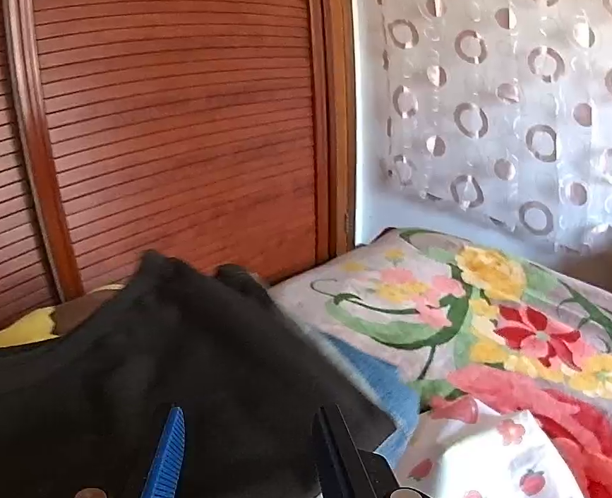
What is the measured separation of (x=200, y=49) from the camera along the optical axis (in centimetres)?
88.4

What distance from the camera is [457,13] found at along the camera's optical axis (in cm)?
122.2

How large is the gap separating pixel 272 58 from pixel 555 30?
0.83 meters

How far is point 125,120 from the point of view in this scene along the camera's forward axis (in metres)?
0.80

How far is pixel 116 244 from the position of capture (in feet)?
2.80

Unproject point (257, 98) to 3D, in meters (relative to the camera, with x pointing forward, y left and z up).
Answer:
(1.039, 0.108, 0.363)

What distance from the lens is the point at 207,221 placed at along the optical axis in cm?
102.3

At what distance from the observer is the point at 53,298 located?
0.78m

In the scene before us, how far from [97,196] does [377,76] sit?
41.36 inches

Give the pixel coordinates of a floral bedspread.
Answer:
(569, 362)

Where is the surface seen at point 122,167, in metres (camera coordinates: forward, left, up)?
(0.823, 0.353, 0.167)

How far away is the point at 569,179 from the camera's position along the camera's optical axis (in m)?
1.19

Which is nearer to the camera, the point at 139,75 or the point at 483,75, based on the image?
the point at 139,75

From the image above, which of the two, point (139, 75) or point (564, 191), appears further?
point (564, 191)

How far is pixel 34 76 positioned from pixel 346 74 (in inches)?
34.69

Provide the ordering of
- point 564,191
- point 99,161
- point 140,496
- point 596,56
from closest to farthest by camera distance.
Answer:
point 140,496 → point 99,161 → point 596,56 → point 564,191

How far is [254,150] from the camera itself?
107.9 cm

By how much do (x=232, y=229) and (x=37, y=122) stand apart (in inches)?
21.36
